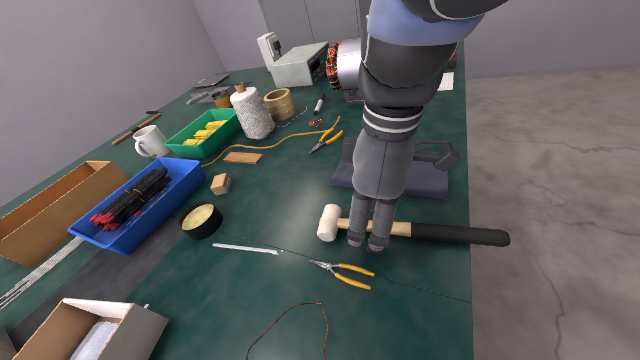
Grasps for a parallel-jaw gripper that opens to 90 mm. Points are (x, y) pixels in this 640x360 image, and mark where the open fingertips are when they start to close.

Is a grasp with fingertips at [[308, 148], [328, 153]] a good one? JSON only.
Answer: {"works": false, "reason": "slips"}

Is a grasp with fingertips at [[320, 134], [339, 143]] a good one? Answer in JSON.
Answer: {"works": true}

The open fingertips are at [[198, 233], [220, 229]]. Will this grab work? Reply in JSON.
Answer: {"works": false, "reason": "finger_hits_object"}

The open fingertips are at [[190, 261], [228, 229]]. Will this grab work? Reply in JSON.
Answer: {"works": false, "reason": "misses"}

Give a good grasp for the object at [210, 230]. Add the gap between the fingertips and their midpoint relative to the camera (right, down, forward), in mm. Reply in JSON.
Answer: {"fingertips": [[190, 242], [225, 214]], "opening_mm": 88, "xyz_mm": [-242, 104, 498]}

